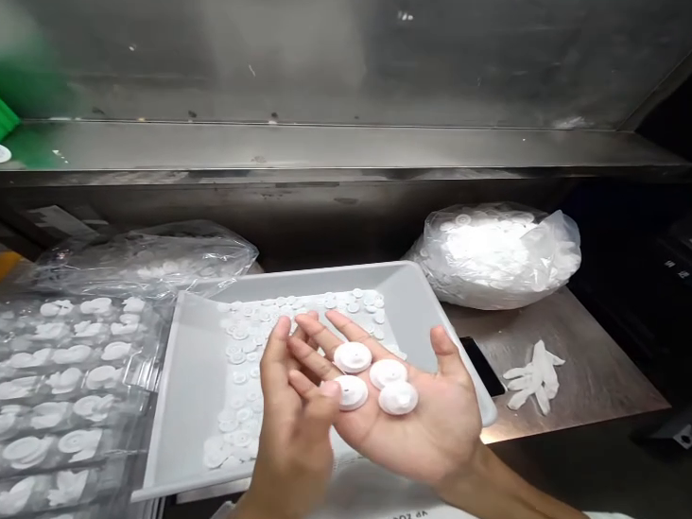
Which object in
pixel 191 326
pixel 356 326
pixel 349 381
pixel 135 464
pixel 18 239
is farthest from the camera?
pixel 18 239

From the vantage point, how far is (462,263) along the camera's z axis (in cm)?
44.5

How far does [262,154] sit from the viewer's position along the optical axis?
0.407 metres

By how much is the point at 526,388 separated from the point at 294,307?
500mm

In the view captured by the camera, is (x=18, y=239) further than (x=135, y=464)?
Yes

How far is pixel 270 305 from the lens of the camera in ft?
2.118

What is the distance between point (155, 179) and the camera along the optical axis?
15.08 inches

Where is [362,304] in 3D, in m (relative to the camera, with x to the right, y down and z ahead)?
(0.037, 0.132, 0.650)

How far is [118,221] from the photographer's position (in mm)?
596

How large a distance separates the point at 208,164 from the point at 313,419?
1.197 ft

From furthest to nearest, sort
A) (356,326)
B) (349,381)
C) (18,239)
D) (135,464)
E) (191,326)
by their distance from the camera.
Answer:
(18,239)
(191,326)
(135,464)
(356,326)
(349,381)

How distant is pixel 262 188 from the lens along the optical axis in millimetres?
573

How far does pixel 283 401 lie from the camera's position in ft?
0.585

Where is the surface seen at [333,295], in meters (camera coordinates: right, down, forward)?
(-0.026, 0.108, 0.664)

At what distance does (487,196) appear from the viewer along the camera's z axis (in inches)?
26.81

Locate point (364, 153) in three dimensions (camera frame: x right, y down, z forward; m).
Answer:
(0.027, -0.188, 0.422)

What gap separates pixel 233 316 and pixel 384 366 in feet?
1.530

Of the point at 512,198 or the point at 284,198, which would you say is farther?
the point at 512,198

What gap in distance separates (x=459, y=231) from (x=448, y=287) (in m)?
0.154

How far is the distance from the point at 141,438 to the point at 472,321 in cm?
62.3

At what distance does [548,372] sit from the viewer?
555 millimetres

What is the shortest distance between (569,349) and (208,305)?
0.762 metres

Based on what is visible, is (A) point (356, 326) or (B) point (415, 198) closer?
(A) point (356, 326)
